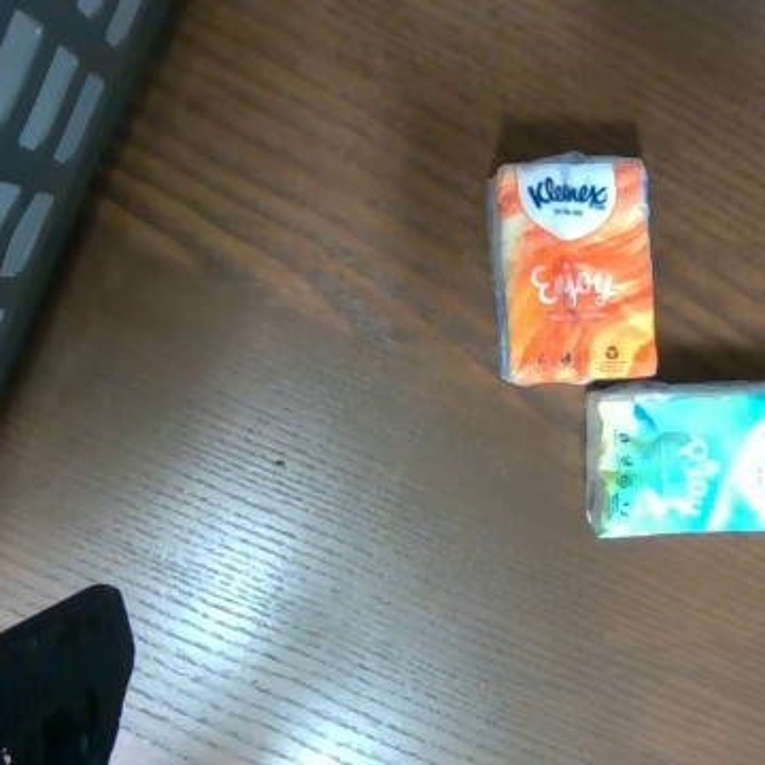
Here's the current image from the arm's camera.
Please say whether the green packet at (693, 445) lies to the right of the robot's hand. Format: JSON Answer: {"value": true}
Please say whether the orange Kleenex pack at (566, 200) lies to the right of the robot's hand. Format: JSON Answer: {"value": true}
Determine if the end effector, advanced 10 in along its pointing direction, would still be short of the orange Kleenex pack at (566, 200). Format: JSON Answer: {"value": false}
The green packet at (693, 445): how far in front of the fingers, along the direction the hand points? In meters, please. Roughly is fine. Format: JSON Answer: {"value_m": 0.13}
